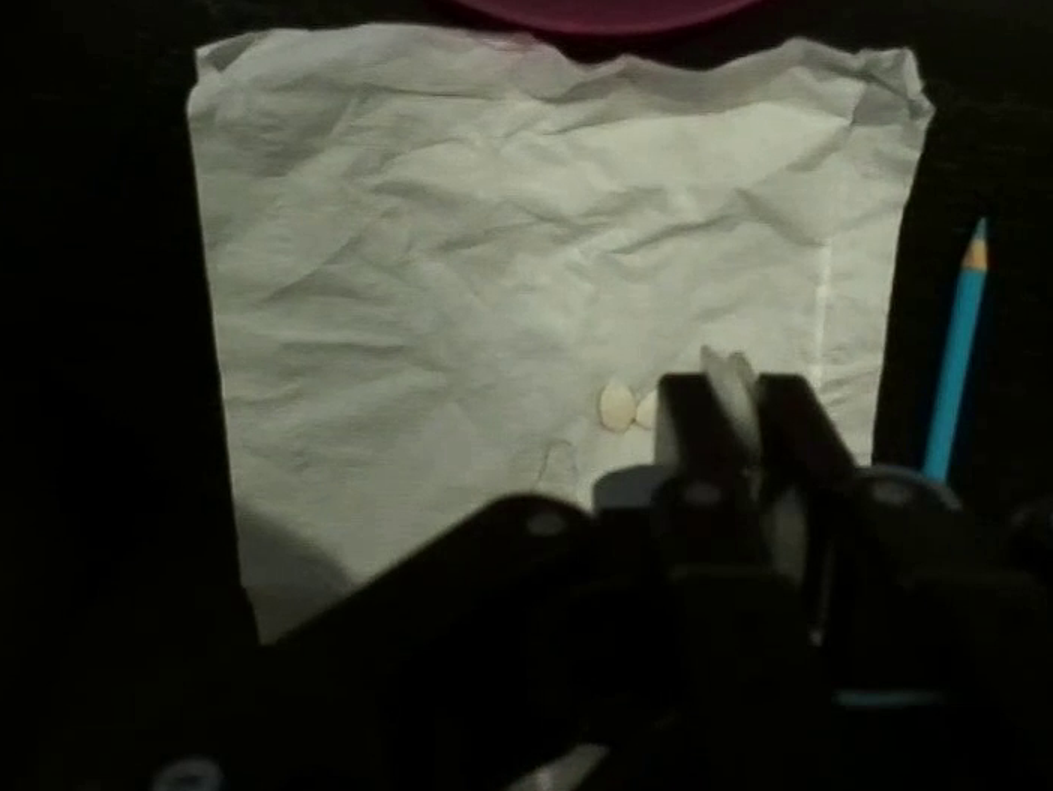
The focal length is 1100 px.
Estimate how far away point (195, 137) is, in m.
0.313
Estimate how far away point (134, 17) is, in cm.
30.8
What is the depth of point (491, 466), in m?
0.344
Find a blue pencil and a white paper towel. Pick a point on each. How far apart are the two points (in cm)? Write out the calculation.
Blue pencil: at (969, 297), depth: about 32.3 cm
White paper towel: at (509, 218), depth: about 32.0 cm
Difference across the image: about 13.7 cm
Depth difference = 32.3 - 32.0 = 0.3 cm
Straight-line distance = sqrt(difference across the image^2 + depth difference^2) = sqrt(13.7^2 + 0.3^2) = 13.7 cm
